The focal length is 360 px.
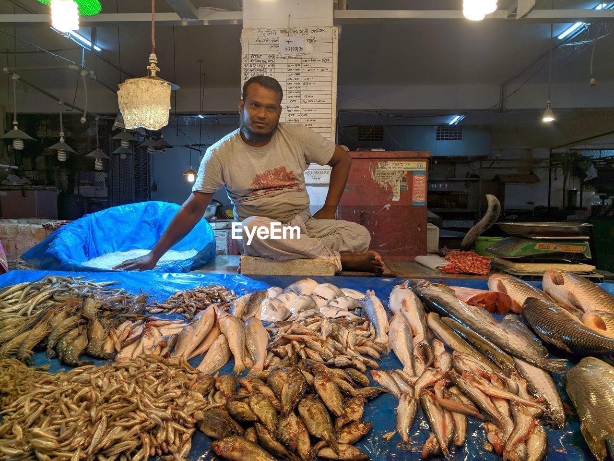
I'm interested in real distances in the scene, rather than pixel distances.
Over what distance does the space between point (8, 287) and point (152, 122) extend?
158 centimetres

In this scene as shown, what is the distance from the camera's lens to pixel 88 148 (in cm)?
1173

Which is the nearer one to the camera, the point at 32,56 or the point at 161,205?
the point at 161,205

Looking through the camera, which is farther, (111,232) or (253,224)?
(111,232)

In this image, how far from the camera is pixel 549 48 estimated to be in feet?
24.9

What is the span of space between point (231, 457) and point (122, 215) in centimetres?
541

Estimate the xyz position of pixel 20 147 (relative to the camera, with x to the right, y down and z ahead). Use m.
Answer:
(-5.90, -1.71, 7.36)

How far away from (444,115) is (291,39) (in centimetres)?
859

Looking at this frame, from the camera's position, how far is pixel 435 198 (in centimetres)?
1207

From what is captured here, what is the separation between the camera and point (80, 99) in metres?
11.6

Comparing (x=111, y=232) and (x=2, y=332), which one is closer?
(x=2, y=332)

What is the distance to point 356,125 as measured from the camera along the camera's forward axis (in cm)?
1273

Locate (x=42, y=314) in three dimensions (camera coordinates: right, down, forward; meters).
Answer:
(-1.49, 0.47, 2.01)

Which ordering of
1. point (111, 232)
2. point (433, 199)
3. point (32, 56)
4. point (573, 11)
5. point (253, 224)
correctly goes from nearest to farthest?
point (253, 224) → point (573, 11) → point (111, 232) → point (32, 56) → point (433, 199)

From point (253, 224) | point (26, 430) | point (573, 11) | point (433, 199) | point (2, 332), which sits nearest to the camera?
point (26, 430)

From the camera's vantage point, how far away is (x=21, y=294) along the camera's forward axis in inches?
90.7

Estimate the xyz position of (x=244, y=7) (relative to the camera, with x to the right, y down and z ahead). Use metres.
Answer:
(-0.81, -2.88, 4.64)

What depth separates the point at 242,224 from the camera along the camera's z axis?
134 inches

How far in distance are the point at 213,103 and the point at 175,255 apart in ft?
24.6

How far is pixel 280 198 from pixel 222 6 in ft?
16.6

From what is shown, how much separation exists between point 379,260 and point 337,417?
7.28ft

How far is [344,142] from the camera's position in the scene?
42.5 feet

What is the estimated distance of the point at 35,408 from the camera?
4.19ft
